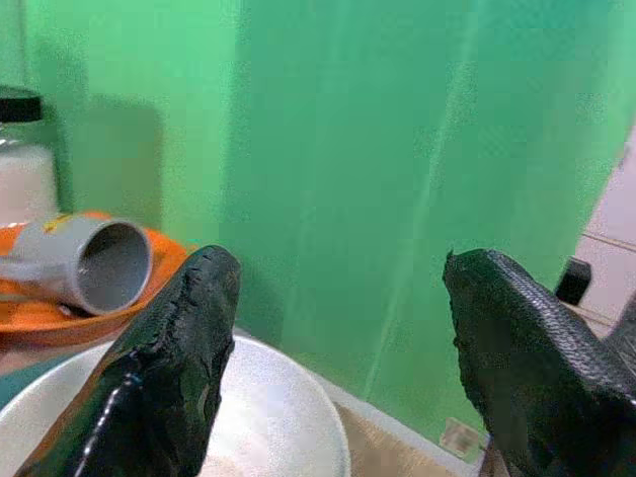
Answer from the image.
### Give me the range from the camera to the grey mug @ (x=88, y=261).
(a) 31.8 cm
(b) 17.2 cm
a

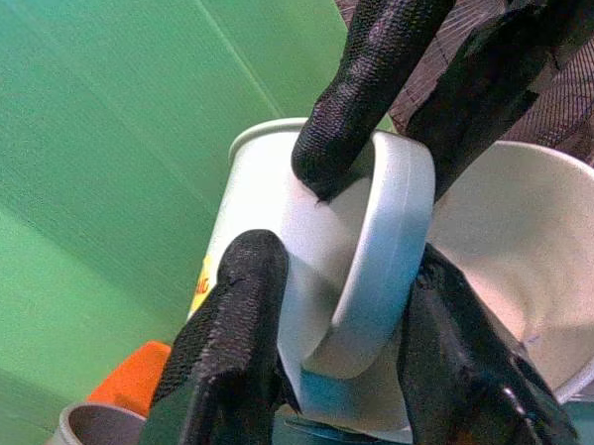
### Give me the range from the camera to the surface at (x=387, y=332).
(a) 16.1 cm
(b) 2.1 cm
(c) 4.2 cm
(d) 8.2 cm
d

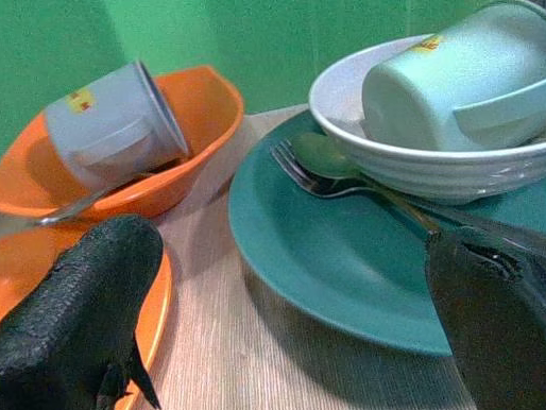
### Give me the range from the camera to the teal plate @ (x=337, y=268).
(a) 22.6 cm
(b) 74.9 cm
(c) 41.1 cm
a

